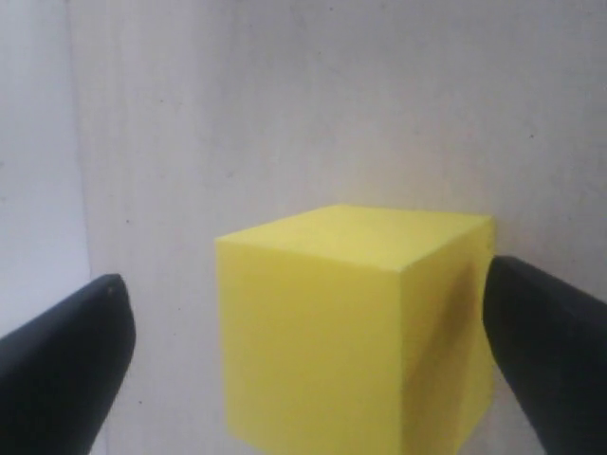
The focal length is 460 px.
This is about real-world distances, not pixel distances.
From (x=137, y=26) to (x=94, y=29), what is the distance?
0.151 ft

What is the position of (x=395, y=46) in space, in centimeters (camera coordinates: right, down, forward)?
(3.4, -5.4, 15.6)

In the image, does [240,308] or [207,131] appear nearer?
[240,308]

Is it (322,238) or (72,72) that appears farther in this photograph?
(72,72)

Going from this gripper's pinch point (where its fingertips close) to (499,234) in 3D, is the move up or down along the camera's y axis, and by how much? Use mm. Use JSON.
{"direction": "up", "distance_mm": 20}

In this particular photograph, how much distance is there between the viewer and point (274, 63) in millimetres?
191

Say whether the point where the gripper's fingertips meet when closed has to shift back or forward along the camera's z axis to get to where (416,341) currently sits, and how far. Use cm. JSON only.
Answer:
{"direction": "back", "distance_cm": 2.0}

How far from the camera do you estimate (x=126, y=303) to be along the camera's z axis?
121 millimetres

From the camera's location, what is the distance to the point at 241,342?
12.8 cm

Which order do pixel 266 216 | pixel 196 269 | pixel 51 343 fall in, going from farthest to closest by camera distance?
pixel 196 269, pixel 266 216, pixel 51 343

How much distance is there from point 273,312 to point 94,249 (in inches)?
9.06

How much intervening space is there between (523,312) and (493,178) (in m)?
0.053

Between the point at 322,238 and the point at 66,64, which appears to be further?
the point at 66,64

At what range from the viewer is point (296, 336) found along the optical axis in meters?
0.115

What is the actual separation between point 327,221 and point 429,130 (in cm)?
4.5

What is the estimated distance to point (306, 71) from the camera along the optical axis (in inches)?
7.13

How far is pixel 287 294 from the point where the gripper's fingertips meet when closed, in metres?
0.009

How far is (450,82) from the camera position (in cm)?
14.6

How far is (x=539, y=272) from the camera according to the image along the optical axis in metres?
0.113

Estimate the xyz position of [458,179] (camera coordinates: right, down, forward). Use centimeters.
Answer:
(5.2, -0.9, 14.7)

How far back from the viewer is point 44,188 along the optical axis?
0.293 m

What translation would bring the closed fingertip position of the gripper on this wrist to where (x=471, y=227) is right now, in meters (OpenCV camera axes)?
(0.049, -0.023, 0.007)

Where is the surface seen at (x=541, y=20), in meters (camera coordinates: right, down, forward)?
(0.068, -0.052, 0.128)

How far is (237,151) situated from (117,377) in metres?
0.119

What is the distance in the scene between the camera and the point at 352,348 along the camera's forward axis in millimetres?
104

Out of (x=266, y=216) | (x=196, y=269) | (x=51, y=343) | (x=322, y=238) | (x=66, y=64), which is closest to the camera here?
(x=51, y=343)

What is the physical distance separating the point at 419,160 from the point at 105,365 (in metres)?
0.112
